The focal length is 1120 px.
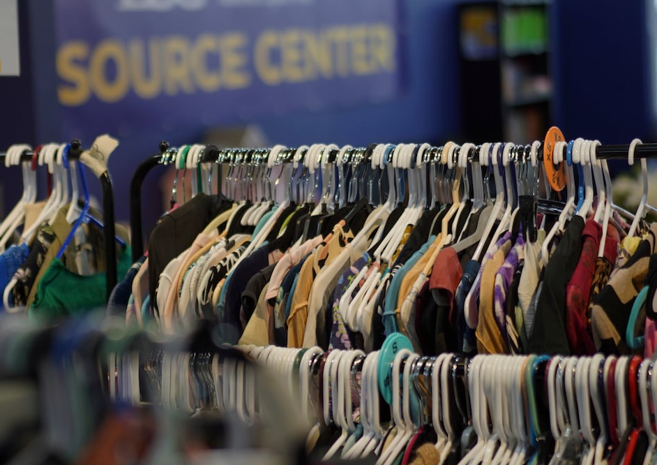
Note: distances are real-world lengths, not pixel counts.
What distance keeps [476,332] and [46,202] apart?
3.77 ft

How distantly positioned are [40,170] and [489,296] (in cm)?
304

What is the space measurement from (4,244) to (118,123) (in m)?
3.59

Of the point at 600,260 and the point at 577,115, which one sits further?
the point at 577,115

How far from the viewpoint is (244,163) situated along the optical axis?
2.51 m

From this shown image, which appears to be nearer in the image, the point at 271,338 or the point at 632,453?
the point at 632,453

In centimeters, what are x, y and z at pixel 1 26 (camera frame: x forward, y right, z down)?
(294, -87, -55)

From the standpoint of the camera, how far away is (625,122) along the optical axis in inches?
439

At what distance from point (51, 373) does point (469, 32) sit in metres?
9.02

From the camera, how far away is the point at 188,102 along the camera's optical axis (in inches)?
265

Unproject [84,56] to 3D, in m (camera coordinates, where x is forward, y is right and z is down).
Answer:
(5.87, -1.30, -0.93)

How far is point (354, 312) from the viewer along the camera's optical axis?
2.12m

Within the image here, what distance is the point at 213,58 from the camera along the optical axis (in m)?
6.93

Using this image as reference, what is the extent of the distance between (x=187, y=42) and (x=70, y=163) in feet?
13.5

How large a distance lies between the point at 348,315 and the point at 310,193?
19.5 inches

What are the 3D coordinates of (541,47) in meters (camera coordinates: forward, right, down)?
(10.60, 2.00, -1.74)

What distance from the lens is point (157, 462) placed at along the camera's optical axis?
0.95m

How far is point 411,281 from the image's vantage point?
2.13 meters

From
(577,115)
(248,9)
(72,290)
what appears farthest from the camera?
(577,115)

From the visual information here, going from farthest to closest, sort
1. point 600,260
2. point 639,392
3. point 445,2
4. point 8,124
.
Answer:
point 445,2 > point 8,124 > point 600,260 > point 639,392

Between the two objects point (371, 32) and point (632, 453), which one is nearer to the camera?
point (632, 453)

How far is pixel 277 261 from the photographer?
7.54 ft

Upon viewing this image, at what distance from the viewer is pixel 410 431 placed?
6.03 feet
